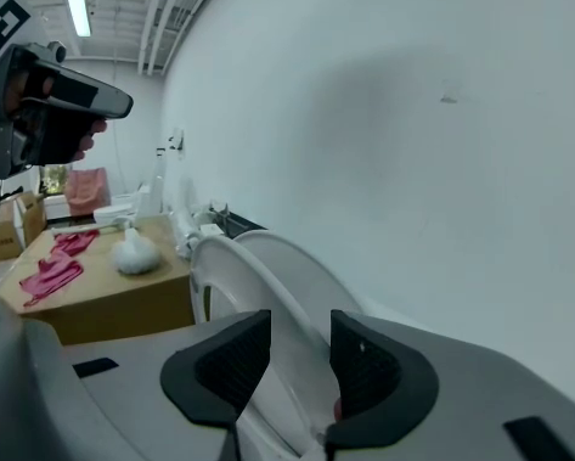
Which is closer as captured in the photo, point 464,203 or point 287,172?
point 464,203

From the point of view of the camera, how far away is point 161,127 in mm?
2240

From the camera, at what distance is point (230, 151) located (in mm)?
693

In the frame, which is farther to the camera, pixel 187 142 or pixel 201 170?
pixel 187 142

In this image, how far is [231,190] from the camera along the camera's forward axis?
0.717 metres

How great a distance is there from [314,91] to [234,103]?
0.440m

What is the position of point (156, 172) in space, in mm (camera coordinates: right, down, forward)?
(-850, -369, 1018)

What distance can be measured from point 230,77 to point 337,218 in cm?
80.2

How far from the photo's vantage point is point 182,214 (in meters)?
0.698

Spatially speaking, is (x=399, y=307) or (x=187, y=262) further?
(x=187, y=262)

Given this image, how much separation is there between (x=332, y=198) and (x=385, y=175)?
120 mm

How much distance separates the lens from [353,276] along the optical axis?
1.171 feet

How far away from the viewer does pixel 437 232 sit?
233 mm

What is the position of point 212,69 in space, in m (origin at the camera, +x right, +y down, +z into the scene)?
(-0.446, -0.919, 0.813)

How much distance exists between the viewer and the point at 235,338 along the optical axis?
0.254 ft

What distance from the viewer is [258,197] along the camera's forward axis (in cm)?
58.2

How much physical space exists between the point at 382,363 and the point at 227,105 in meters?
0.916
